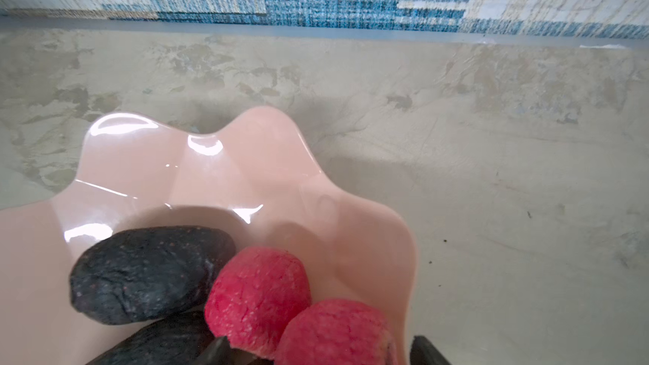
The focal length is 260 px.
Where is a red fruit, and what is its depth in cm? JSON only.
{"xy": [336, 351], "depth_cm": 8.8}
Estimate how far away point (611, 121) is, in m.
0.21
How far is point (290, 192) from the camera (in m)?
0.16
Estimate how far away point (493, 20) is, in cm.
26.3
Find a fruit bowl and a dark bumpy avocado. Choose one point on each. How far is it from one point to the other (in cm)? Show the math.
Fruit bowl: at (240, 180), depth ~ 17.2 cm
Dark bumpy avocado: at (146, 273), depth ~ 13.2 cm
Difference in the image plane ~ 6.1 cm
Depth difference = 17.2 - 13.2 = 4.0 cm
Distance = sqrt(difference in the image plane**2 + depth difference**2) = sqrt(6.1**2 + 4.0**2) = 7.3 cm
